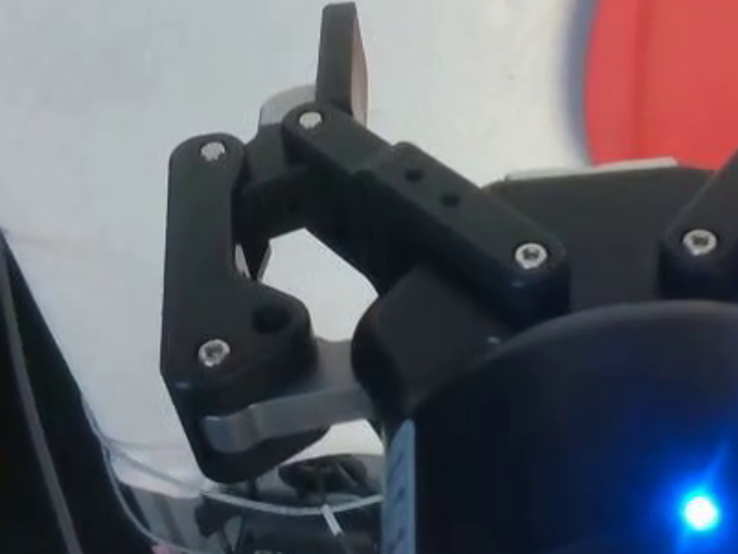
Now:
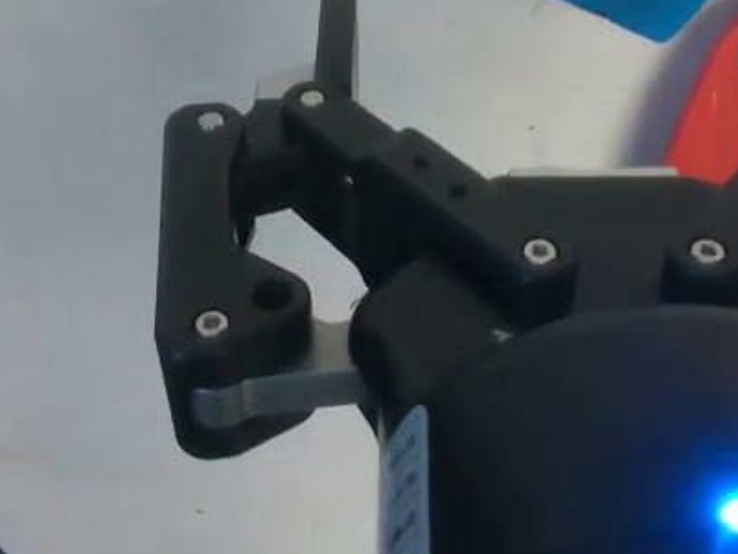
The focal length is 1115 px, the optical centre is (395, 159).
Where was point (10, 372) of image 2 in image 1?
[89, 171]
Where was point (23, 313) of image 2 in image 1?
[105, 115]
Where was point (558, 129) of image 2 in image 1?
out of view
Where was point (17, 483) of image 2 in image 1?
[82, 281]
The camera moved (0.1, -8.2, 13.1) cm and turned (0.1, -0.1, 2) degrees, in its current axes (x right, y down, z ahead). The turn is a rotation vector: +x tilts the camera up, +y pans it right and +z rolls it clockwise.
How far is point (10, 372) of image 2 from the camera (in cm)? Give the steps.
Same point in image 1: (89, 171)
Lens distortion: small
With the camera's turn undone = (89, 171) rotated by (-0.1, 0.1, -2) degrees = (92, 184)
Disparity in y = 184 - 372 = -188 px
Pixels from centre = 184 - 159 = 25 px
Depth = (focal length * move down - pixels from centre * move ahead) / disparity = (1115 * (-8.2) - 25 * 13.1) / (-188) = (-9143 - 327.5) / (-188) = -9470.5 / (-188) = 50.4 cm
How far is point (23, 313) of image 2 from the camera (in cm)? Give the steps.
Same point in image 1: (105, 115)
Lens distortion: small
With the camera's turn undone = (105, 115) rotated by (-0.1, 0.1, -2) degrees = (106, 127)
Disparity in y = 127 - 313 = -186 px
Pixels from centre = 127 - 159 = -32 px
Depth = (focal length * move down - pixels from centre * move ahead) / disparity = (1115 * (-8.2) - (-32) * 13.1) / (-186) = (-9143 - (-419.2)) / (-186) = -8723.8 / (-186) = 46.9 cm
